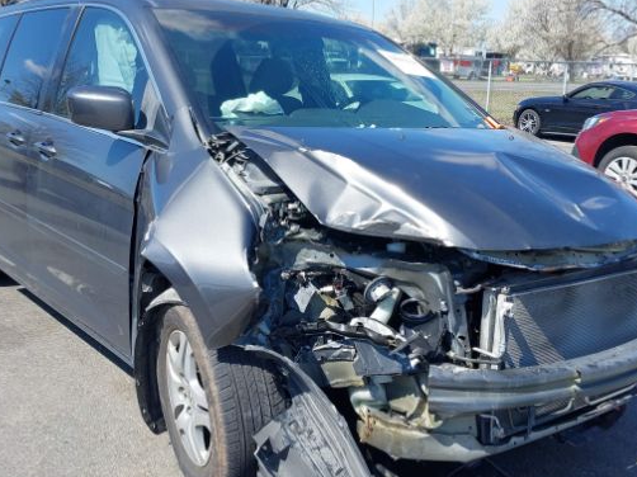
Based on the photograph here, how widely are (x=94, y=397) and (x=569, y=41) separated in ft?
181

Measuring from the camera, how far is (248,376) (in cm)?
278

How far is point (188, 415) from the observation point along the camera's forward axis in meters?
3.13

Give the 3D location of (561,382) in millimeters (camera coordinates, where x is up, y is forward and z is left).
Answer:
(-486, 2643, -821)

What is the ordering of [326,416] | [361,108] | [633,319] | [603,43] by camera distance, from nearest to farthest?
[326,416], [633,319], [361,108], [603,43]

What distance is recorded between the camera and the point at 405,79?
4.23 meters

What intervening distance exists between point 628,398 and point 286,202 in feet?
5.09

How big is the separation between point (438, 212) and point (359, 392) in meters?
0.66

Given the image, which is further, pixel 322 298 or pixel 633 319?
pixel 633 319

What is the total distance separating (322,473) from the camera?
7.96 ft

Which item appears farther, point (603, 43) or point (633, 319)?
point (603, 43)

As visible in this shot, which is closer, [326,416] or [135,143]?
[326,416]

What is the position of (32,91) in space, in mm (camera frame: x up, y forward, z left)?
(834, 4391, 1628)

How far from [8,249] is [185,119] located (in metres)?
2.13

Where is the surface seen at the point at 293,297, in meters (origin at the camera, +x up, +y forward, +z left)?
(-0.20, 2.63, 0.08)

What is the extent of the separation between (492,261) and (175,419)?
4.85 feet

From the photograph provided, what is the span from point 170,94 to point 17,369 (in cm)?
202

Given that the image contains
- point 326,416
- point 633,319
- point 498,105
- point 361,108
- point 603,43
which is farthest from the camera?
point 603,43

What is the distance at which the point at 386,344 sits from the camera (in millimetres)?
2492

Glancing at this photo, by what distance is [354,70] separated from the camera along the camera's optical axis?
13.5 ft

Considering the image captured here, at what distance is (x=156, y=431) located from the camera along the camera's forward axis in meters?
3.39

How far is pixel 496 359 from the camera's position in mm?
2581

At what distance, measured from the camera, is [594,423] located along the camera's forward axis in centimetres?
337
